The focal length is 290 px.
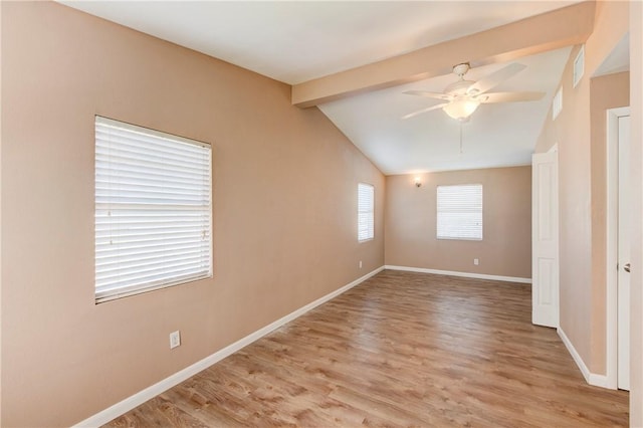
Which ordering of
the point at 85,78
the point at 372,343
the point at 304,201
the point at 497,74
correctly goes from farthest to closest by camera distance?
the point at 304,201 > the point at 372,343 > the point at 497,74 > the point at 85,78

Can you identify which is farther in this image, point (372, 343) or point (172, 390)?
point (372, 343)

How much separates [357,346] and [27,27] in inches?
136

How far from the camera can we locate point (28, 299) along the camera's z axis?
1623mm

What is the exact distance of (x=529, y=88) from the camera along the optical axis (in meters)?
3.31

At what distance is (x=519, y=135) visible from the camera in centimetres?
445

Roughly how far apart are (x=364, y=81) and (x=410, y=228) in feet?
14.9

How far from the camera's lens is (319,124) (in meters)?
4.28

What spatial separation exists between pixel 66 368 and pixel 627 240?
3.96 m

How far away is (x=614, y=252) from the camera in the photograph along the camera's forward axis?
2.21m

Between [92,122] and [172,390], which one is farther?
[172,390]

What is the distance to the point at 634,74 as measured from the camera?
1.35m

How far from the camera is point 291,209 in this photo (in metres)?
3.72

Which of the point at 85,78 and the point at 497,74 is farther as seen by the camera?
the point at 497,74

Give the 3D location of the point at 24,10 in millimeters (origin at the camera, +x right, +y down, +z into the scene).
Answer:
(-1651, -1132, 1601)

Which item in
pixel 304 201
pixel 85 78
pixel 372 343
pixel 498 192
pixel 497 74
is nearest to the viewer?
pixel 85 78

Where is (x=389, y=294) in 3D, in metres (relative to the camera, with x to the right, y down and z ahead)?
(1.16, 1.38, 4.91)

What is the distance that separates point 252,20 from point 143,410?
2927 millimetres

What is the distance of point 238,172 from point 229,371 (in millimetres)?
1859

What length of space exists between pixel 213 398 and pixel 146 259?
117 cm

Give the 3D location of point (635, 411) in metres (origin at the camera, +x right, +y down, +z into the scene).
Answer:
(1.44, 0.90, 1.32)

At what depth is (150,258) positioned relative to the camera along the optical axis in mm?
2205

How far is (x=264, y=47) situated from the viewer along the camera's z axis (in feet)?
8.29
